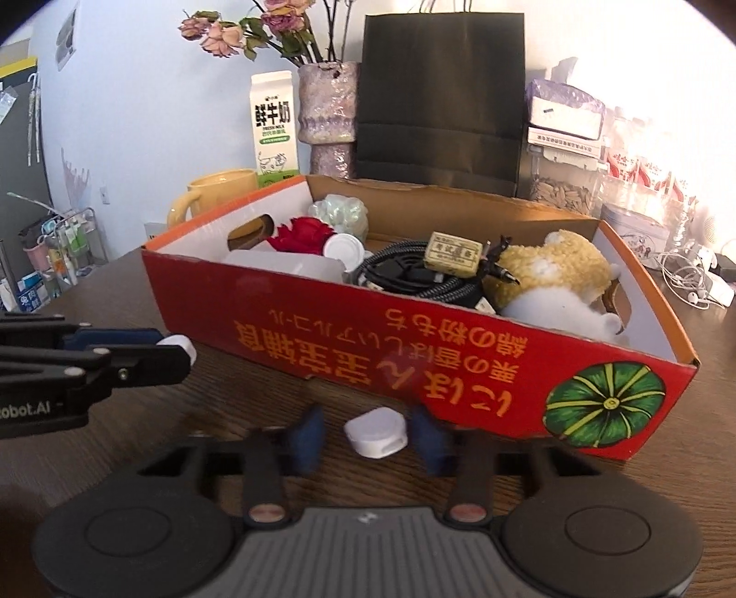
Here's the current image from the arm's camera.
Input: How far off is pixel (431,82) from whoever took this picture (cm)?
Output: 39.4 centimetres
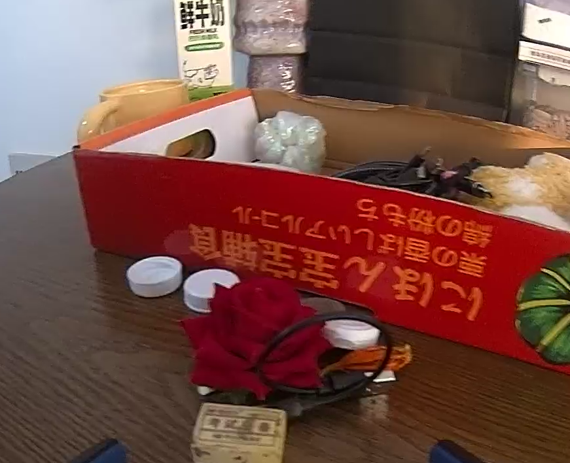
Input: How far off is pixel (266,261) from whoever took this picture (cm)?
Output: 24.8 centimetres
